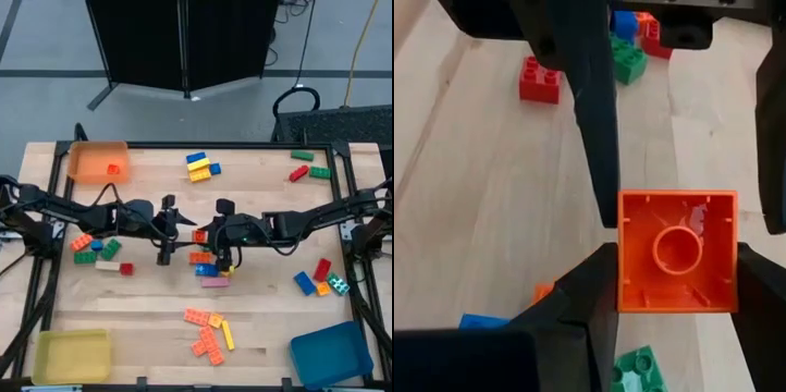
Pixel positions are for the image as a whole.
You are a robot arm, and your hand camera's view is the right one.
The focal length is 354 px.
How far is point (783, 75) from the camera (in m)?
0.112
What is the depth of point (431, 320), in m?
0.184
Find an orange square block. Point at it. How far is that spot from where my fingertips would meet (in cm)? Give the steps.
Where the fingertips would meet: at (674, 259), depth ≈ 10.9 cm
Orange square block: at (680, 250), depth ≈ 9.8 cm
Ahead = object depth − fingertip depth = 9.8 − 10.9 = -1.1 cm
Right of the fingertips ≈ 0.0 cm
Down from the fingertips ≈ -0.4 cm
Distance = √(ahead² + right² + down²) = √((-1.1)² + 0.0² + (-0.4)²) = 1.2 cm
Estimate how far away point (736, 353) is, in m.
0.213
